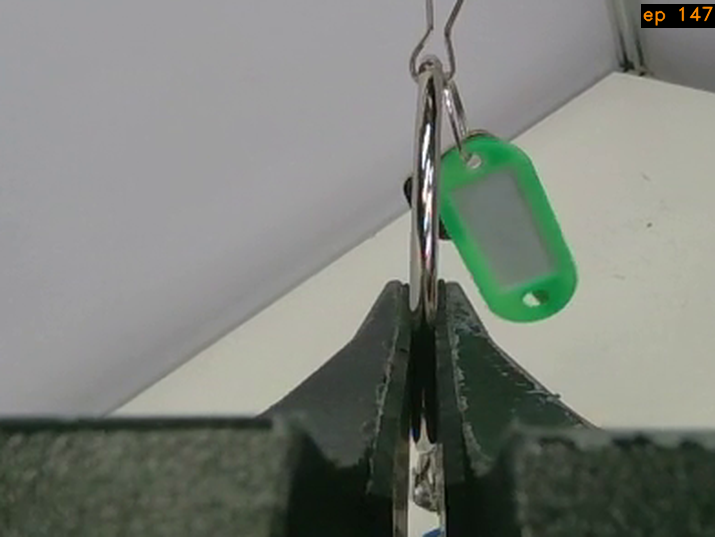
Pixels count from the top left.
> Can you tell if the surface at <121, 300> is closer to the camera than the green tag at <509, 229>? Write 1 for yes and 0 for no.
0
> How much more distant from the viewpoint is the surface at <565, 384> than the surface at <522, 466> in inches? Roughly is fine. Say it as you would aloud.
Twenty-one inches
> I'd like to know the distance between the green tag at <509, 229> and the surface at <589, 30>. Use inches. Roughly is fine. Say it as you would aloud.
Thirty-four inches
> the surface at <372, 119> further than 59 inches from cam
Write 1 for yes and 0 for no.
0
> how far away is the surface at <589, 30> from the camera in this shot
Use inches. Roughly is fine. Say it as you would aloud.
Thirty-five inches
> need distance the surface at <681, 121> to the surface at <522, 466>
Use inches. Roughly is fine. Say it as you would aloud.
Thirty-three inches
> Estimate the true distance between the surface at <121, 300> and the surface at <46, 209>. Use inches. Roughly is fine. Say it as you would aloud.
Five inches
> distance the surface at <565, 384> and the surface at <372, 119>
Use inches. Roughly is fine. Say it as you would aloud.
Fifteen inches
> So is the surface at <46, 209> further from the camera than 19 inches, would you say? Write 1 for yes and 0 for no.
1
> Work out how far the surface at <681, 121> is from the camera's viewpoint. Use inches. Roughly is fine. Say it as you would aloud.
Thirty inches
